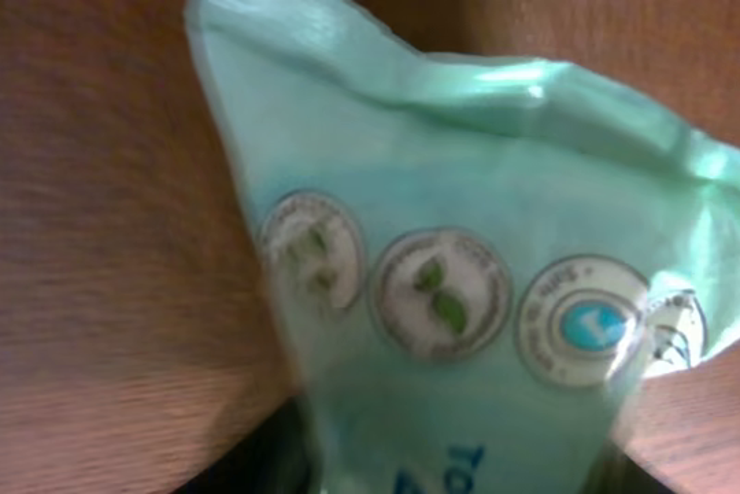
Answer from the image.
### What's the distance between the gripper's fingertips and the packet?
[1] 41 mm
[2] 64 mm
1

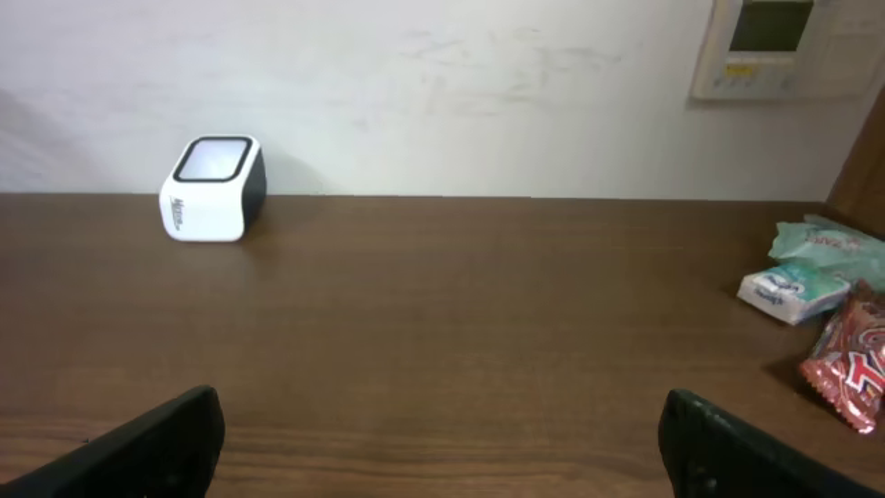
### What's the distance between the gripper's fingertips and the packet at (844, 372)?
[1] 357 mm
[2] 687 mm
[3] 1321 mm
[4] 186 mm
1

